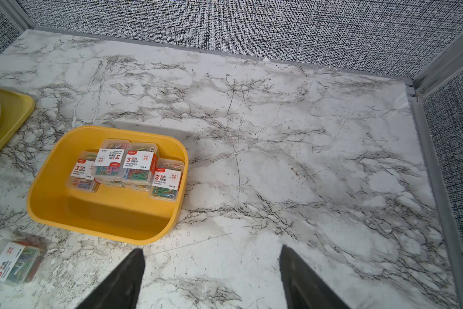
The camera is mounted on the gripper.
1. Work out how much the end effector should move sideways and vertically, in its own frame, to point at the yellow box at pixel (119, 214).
171 mm left / 145 mm down
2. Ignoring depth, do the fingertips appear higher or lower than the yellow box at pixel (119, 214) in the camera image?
lower
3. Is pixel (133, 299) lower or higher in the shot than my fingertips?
lower
